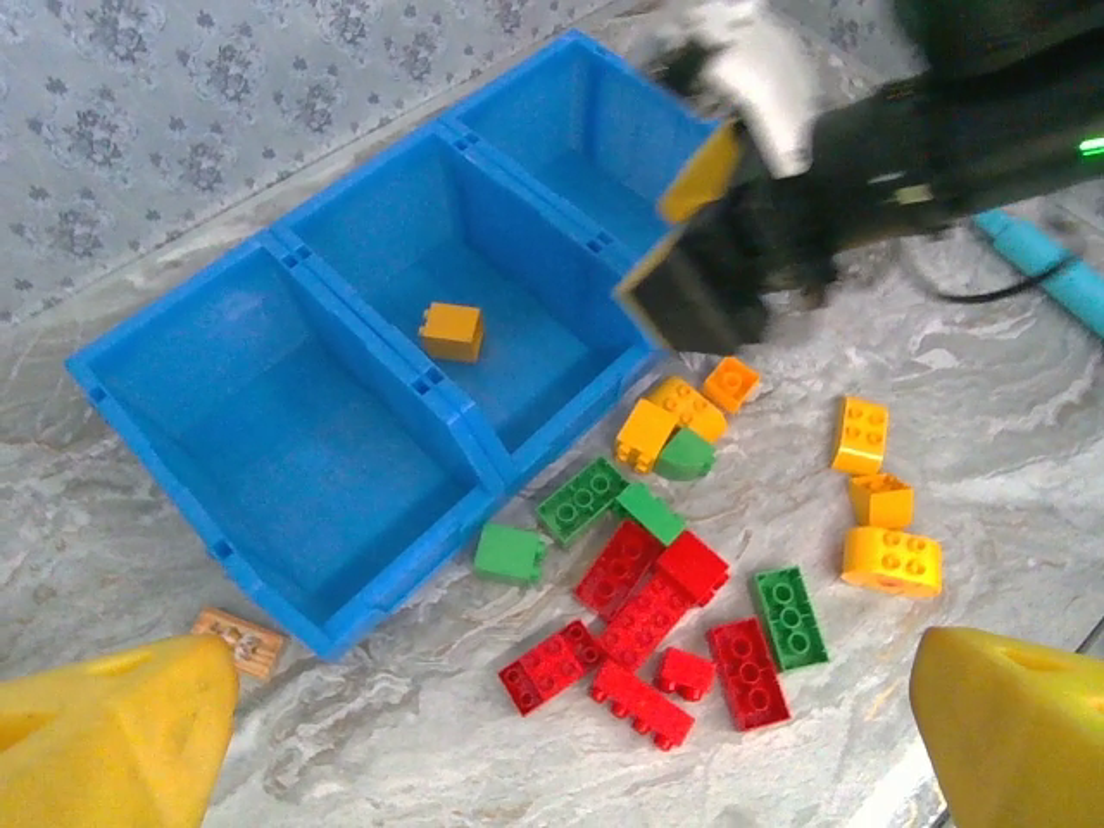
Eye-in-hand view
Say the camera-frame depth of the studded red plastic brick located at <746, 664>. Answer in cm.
43.4
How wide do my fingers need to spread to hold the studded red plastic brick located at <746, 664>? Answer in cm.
3.5
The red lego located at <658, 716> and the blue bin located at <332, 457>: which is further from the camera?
blue bin
